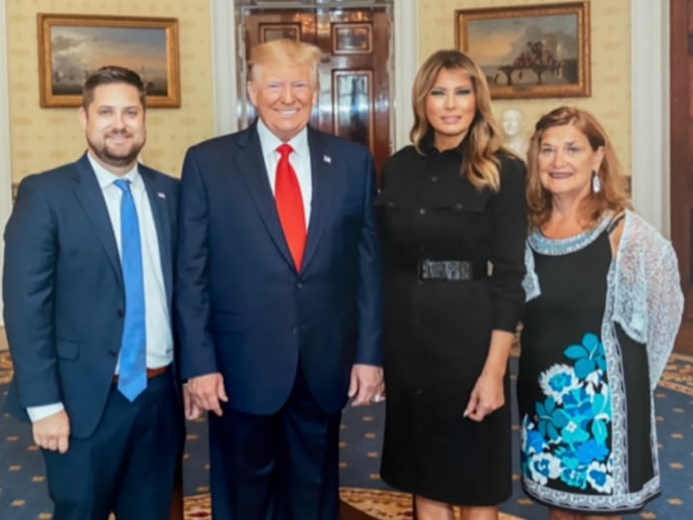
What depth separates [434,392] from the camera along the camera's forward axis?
2590mm

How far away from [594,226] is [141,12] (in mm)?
6515

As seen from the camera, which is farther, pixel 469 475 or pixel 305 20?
pixel 305 20

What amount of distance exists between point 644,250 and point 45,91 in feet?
21.8

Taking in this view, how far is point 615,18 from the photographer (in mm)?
7869

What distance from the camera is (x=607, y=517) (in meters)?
2.56

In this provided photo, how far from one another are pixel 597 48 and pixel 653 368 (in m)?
5.88

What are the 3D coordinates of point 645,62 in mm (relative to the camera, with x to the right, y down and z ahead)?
(2669, -1760, 7823)

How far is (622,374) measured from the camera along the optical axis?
2508mm

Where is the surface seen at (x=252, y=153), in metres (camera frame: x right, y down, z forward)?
(-0.29, -0.32, 2.66)

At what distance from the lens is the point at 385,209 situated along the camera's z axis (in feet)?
8.72

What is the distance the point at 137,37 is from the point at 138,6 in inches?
11.5

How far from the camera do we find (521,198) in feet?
8.26

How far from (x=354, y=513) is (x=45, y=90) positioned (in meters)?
5.70

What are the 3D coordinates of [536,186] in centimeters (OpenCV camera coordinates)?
(58, -22, 266)

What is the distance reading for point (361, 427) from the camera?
486 centimetres

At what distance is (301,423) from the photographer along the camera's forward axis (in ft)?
8.94

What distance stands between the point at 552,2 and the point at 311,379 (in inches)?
246

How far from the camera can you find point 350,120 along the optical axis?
8.63 meters

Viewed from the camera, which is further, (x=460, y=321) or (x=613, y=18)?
(x=613, y=18)

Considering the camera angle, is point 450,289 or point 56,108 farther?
point 56,108
